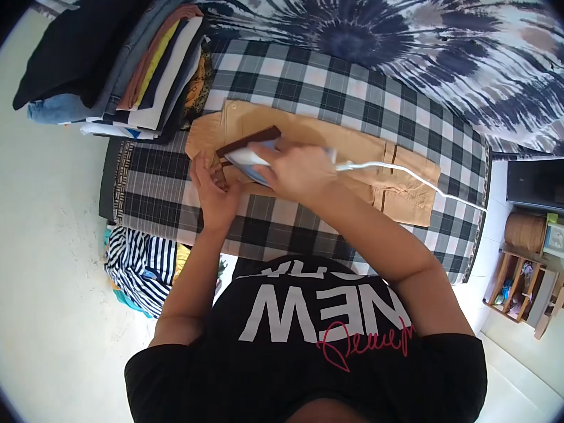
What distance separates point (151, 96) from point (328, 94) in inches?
14.23

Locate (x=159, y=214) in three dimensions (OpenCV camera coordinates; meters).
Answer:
(-0.275, 0.006, 0.431)

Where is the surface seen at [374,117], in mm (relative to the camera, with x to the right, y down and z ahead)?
(216, -223, 439)

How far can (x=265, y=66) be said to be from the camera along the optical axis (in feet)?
1.357

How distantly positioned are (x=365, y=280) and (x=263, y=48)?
534 millimetres

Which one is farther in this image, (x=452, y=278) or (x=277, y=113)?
(x=452, y=278)

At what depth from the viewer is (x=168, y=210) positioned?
1.422 feet

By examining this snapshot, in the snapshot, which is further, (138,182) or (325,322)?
(138,182)

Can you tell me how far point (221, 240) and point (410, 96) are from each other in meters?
0.574

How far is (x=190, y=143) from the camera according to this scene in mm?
409

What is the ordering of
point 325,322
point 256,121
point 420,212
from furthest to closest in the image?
point 420,212 > point 256,121 > point 325,322

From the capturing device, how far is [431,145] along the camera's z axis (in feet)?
1.497

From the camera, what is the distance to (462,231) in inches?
19.36

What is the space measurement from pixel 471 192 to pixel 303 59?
61.0 centimetres

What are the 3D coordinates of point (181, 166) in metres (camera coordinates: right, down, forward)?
(-0.217, -0.098, 0.425)

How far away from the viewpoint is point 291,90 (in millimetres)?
424

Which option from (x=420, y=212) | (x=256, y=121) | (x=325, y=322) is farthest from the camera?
(x=420, y=212)

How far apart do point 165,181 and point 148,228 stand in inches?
4.63

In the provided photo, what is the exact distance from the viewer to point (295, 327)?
8.95 inches

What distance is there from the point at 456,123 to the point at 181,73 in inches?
28.32

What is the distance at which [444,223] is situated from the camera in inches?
19.04

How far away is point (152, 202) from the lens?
42.9 cm

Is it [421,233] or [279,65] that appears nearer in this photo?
[279,65]
